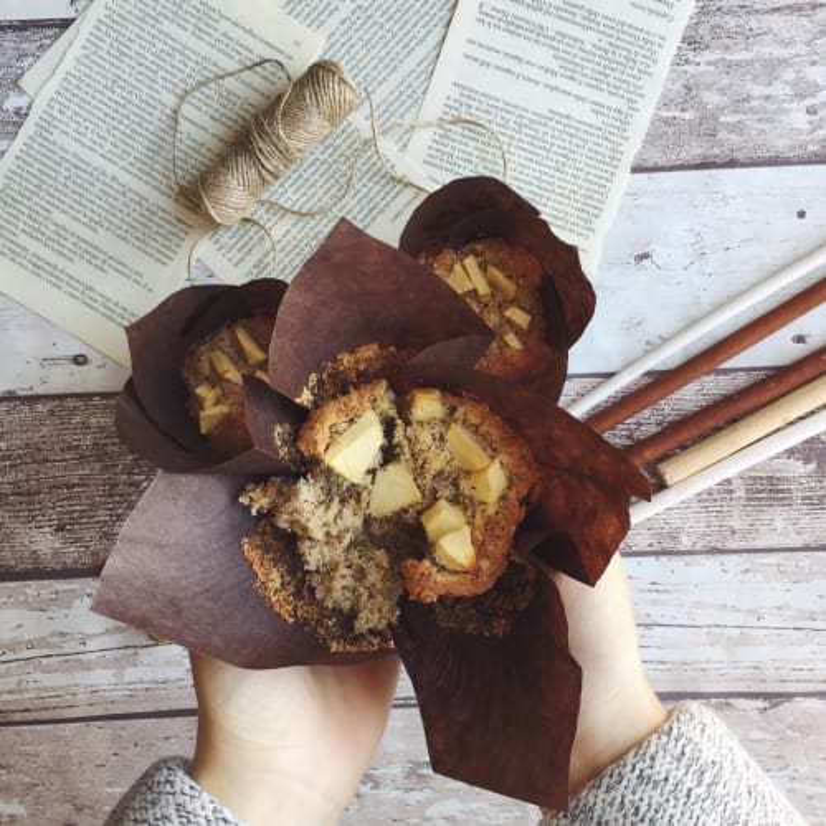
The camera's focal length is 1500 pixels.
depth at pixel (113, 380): 21.8in
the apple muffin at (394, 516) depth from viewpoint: 17.1in
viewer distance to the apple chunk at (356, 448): 16.7in
